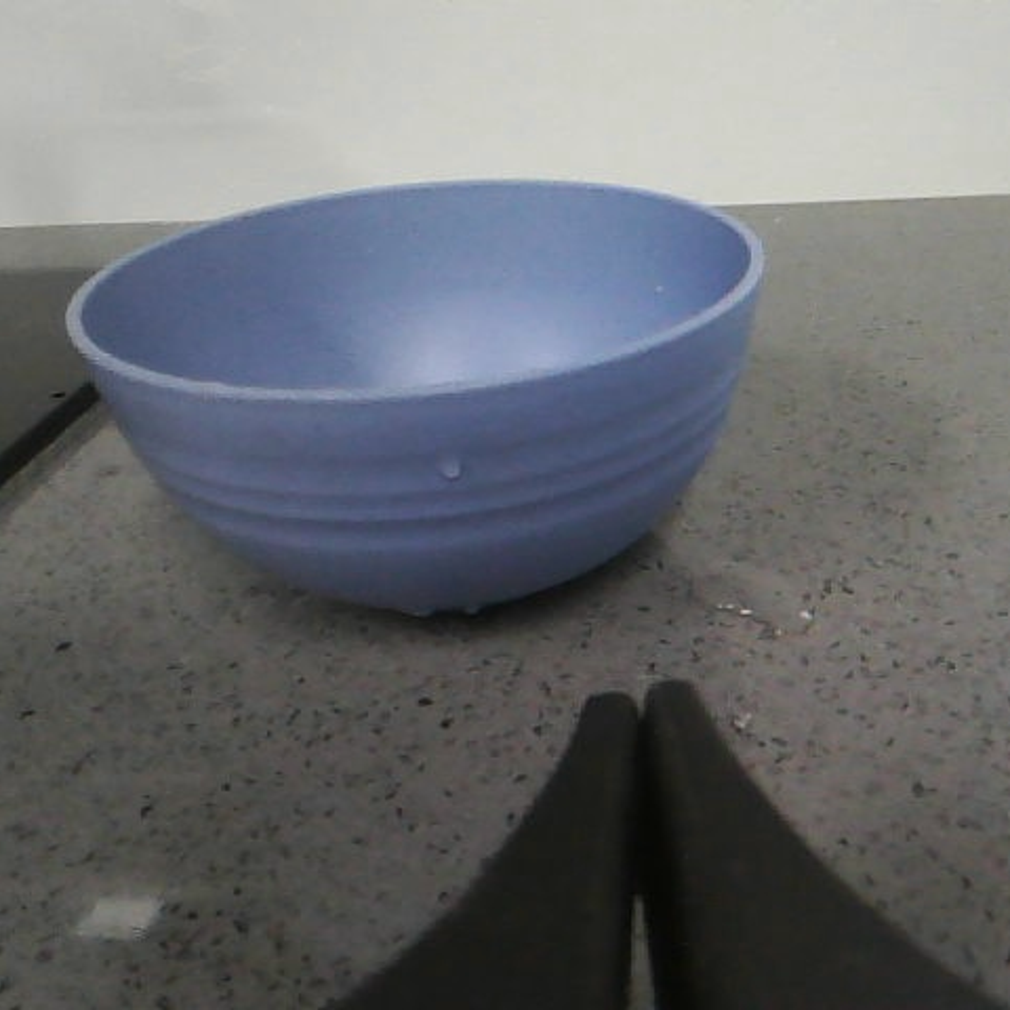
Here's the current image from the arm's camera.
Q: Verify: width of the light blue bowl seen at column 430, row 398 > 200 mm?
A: No.
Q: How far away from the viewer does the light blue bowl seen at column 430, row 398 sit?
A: I'd say 6.7 in.
